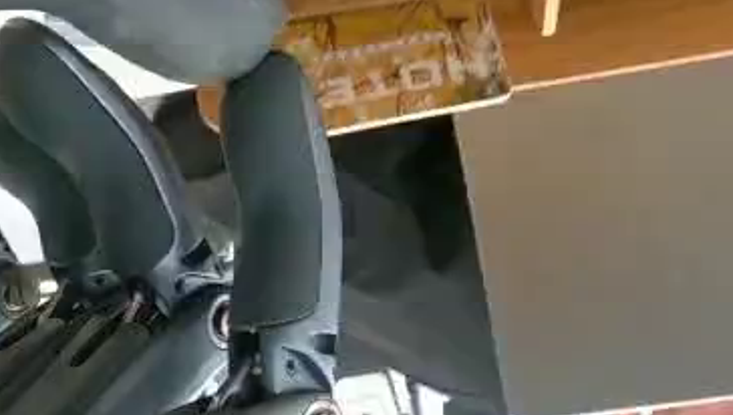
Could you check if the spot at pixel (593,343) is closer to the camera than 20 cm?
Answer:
no
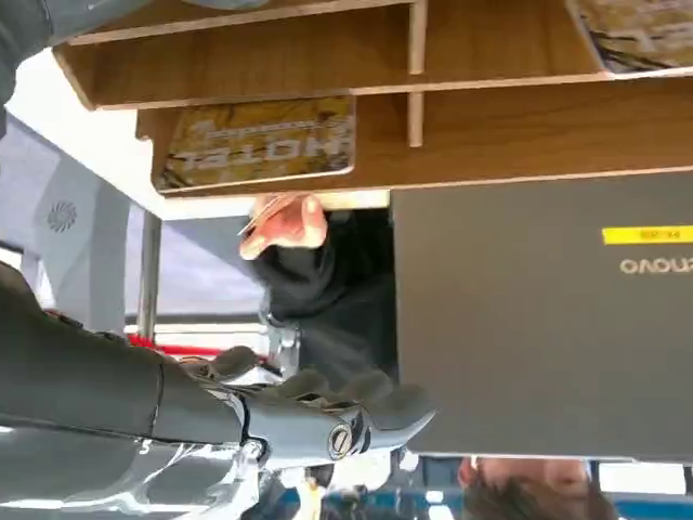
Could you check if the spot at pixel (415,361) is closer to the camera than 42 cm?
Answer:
yes
